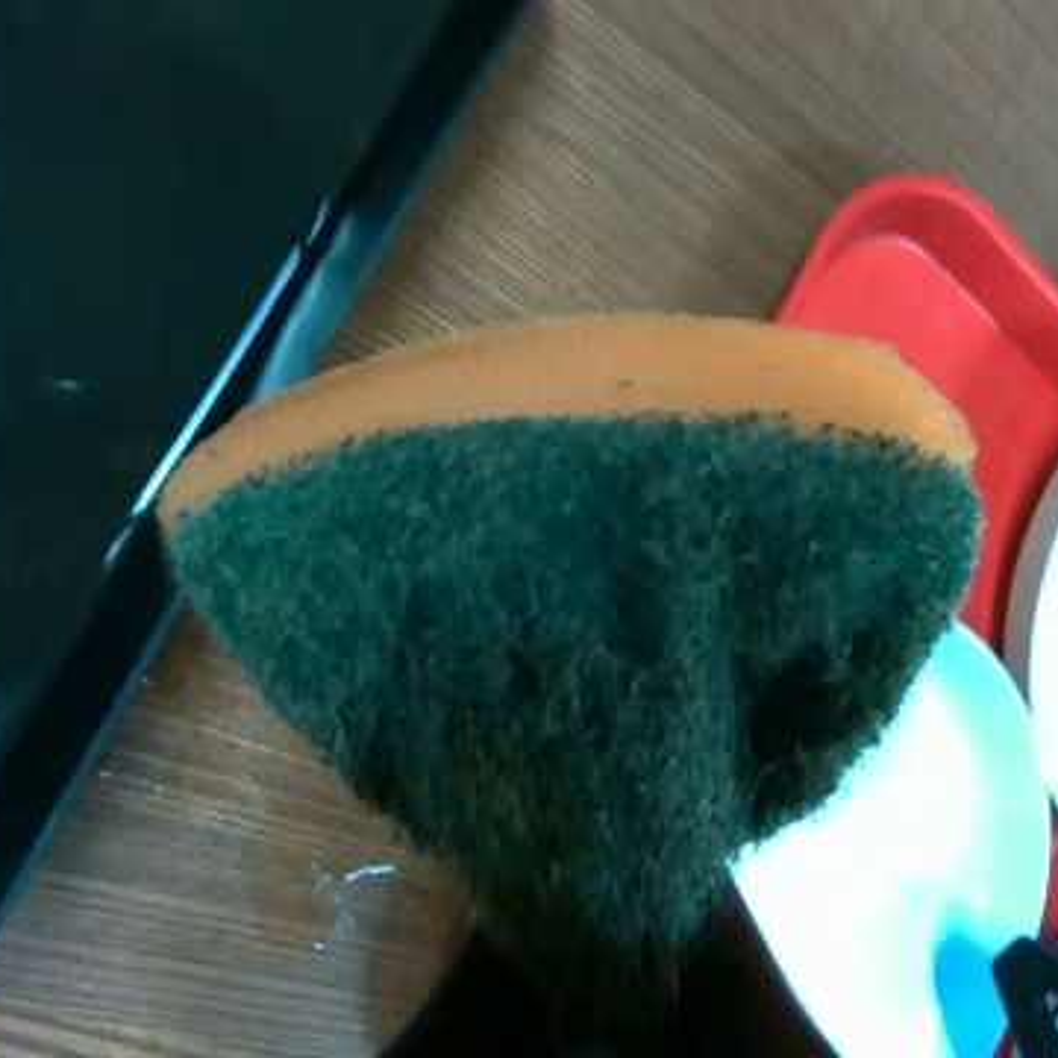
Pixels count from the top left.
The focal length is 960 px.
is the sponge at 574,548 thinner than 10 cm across yes
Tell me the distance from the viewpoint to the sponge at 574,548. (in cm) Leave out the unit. 6.2
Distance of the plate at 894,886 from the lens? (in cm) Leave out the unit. 29.6
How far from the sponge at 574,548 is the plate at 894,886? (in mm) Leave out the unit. 273
